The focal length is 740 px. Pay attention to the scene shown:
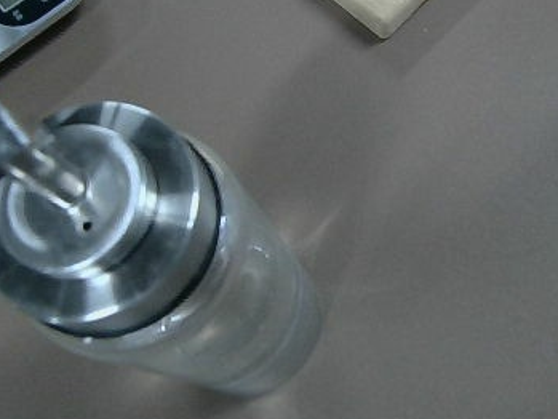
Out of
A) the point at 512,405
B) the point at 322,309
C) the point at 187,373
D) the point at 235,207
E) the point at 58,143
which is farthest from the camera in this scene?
the point at 322,309

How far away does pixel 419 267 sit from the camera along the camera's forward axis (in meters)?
0.316

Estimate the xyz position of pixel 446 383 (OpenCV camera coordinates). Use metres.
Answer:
(0.068, 0.071, 0.302)

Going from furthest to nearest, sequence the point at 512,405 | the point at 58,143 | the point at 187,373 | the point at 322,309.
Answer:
the point at 322,309 → the point at 512,405 → the point at 187,373 → the point at 58,143

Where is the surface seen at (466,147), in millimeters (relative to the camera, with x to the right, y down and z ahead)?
(84, -27, 325)

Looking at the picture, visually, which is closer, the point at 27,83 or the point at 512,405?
the point at 512,405

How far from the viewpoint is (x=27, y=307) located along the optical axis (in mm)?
166

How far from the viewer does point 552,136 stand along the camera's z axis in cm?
31.9

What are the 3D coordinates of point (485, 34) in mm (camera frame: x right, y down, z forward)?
(97, -83, 337)

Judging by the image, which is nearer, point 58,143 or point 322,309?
point 58,143

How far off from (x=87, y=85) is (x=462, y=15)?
18.6cm

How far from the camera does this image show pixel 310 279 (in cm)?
32.4

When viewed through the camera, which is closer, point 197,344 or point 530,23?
point 197,344

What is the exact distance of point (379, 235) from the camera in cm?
32.3

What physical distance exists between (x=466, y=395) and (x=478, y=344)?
0.021 metres

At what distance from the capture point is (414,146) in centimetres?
33.1

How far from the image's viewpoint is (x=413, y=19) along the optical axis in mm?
347

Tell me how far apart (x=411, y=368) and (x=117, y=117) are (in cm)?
18.4

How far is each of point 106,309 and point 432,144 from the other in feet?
0.664

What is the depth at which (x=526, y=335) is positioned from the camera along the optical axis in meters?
0.300

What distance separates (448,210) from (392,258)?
32 mm

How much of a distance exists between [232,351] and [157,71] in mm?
183

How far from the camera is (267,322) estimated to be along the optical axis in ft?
0.775
